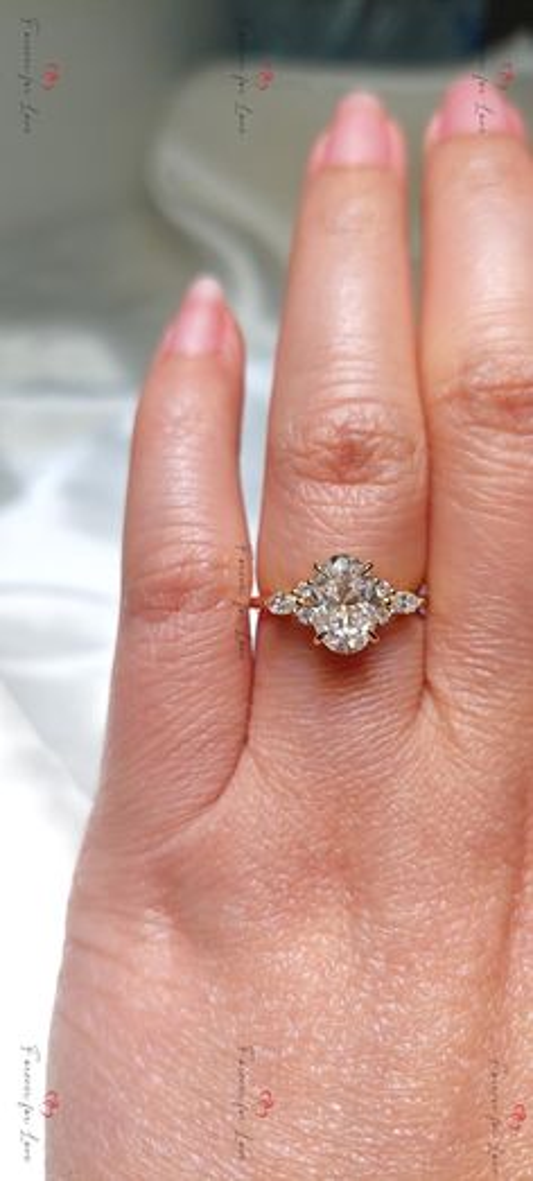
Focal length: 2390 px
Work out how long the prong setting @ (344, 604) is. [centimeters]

1.8 centimeters, roughly.

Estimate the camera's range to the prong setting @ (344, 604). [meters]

The prong setting @ (344, 604) sits about 0.258 meters away.

